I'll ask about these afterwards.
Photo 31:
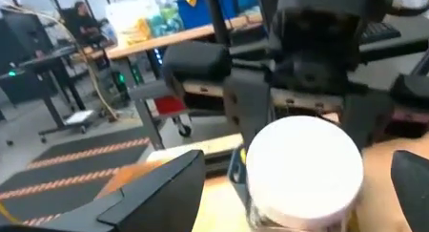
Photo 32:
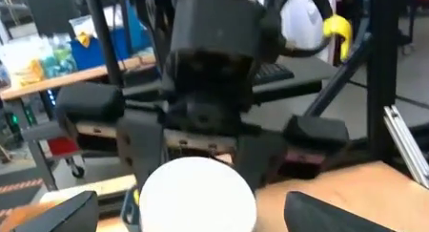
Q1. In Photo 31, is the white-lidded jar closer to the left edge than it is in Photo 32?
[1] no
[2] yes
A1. 1

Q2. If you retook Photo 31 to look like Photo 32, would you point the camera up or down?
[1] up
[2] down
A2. 1

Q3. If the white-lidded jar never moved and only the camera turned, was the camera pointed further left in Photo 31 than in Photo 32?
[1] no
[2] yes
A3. 2

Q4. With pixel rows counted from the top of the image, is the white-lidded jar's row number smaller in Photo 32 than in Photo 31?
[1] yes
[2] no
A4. 2

